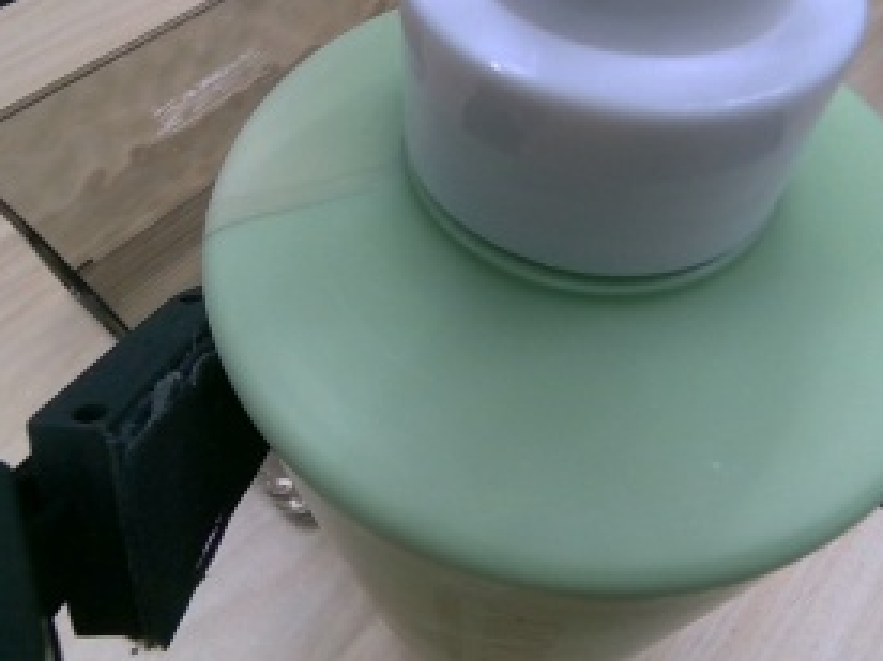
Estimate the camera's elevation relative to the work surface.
It's 23.8 centimeters up.
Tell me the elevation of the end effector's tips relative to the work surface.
The drop is 14.0 centimeters.
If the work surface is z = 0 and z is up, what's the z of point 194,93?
Its height is 4.6 centimeters.
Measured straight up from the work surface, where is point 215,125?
Its height is 2.7 centimeters.
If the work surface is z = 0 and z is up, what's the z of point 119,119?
It's 5.3 centimeters up.
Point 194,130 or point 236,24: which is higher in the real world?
Point 236,24 is higher.
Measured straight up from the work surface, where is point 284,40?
Its height is 4.7 centimeters.
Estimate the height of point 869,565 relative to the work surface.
It's 0.0 centimeters up.
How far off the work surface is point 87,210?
Its height is 2.5 centimeters.
